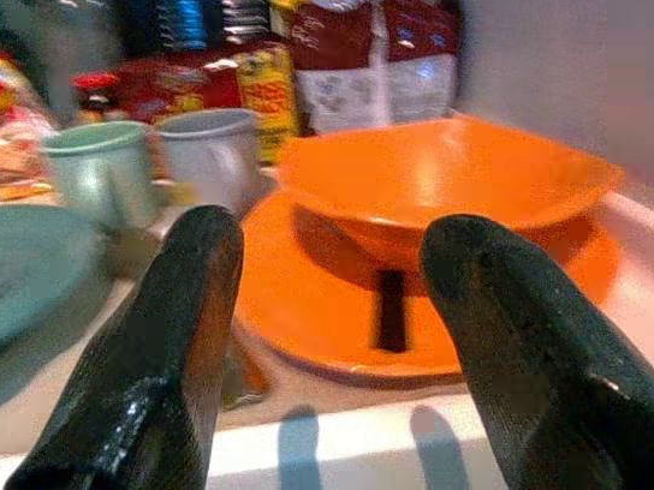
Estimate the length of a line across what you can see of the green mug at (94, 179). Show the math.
Real size: about 7.1 cm
Opposite edges: (55, 185), (152, 171)
Size in pixels = sqrt((152 - 55)^2 + (185 - 171)^2) = 98 px
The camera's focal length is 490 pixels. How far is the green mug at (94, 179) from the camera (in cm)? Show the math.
Depth = focal length * real size / size in pixels = 490 * 7.1 / 98 = 35.5 cm
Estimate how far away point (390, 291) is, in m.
0.269
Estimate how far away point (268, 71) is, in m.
0.483
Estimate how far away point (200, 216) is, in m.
0.091
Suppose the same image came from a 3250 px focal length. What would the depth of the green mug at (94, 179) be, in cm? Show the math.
Depth = focal length * real size / size in pixels = 3250 * 7.1 / 98 = 235.5 cm
